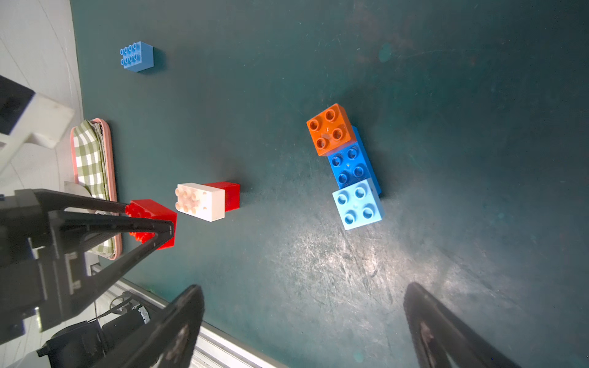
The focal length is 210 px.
(1) What's the length of the vector from point (267, 214) to the orange brick at (330, 129)? Roughly is fine. Tell me briefly.
Solution: Best guess: 5 inches.
(2) Check the photo: how much farther is point (333, 278) than the orange brick at (330, 129)? Roughly is fine. Tell me briefly.
Solution: Just about 2 inches.
(3) Estimate the true distance between the blue brick at (349, 165) and point (97, 51). Roughly is fine. Tell me briefly.
Solution: Around 25 inches.
(4) How far is the light-blue brick at (356, 203) from where the picture was taken? Roughly is fine. Tell me briefly.
Solution: Around 7 inches.
